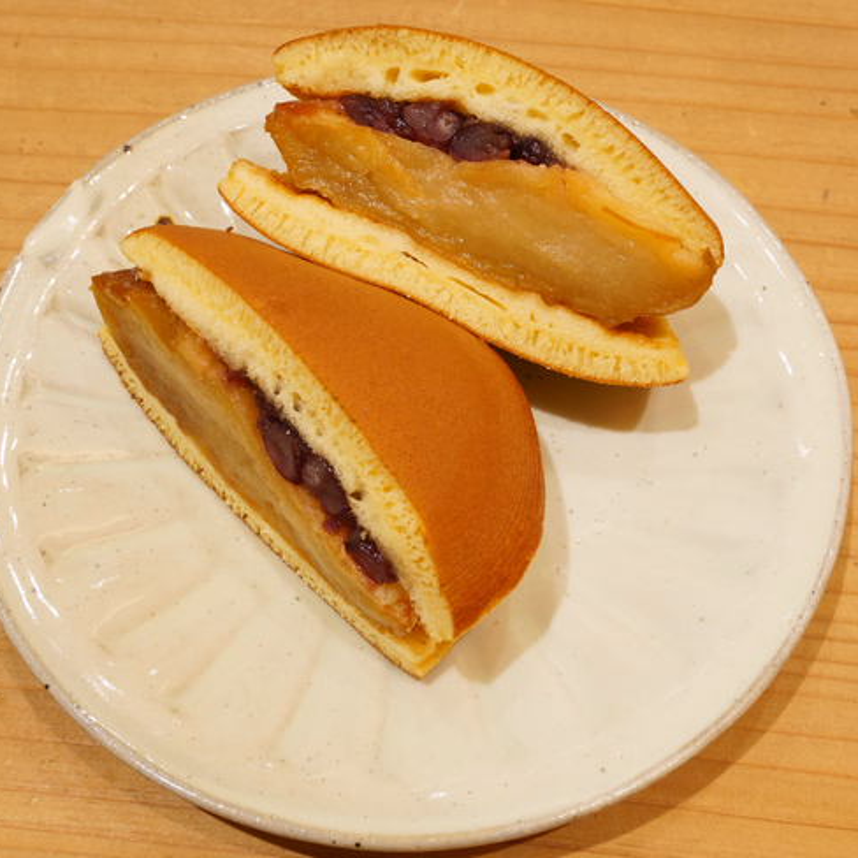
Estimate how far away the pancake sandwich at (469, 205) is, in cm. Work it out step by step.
Endpoints: (274, 55), (723, 263)
True size ≈ 10.5 cm
Size in the image = √((723 - 274)² + (263 - 55)²) = 495 px
Focal length ≈ 1250 px
Depth = focal length × true size / size in the image = 1250 × 10.5 / 495 = 26.5 cm
